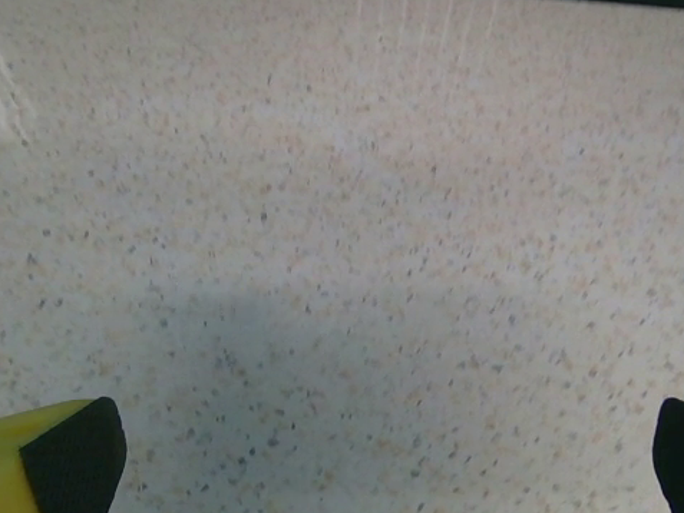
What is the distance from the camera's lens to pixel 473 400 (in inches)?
8.79

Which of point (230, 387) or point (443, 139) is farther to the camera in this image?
point (443, 139)

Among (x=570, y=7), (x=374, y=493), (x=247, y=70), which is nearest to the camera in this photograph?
(x=374, y=493)

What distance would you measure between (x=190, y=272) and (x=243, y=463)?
3.51 inches

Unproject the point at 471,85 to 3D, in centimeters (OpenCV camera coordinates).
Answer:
(8.3, -11.0, 34.9)

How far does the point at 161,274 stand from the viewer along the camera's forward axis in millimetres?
255

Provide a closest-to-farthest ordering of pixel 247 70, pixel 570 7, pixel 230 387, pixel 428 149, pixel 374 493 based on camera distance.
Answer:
pixel 374 493, pixel 230 387, pixel 428 149, pixel 247 70, pixel 570 7

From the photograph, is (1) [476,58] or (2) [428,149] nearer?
(2) [428,149]

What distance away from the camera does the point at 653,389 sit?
8.96 inches

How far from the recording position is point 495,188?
0.966ft

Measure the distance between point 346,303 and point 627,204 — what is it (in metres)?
0.165

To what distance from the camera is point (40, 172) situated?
0.952 ft

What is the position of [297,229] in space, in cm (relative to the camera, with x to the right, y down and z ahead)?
(-2.1, -1.3, 27.3)

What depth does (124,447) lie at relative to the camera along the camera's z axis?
4.15 inches

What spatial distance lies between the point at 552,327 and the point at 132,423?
0.578ft

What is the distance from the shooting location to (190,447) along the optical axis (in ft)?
0.689

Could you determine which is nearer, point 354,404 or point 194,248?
point 354,404

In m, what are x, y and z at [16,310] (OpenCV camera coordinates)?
(-0.135, 0.022, 0.242)

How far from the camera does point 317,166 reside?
299 mm

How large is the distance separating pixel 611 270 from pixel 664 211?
0.193 ft

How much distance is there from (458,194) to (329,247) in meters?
0.077

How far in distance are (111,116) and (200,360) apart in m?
0.165

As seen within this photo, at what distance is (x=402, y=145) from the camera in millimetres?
312
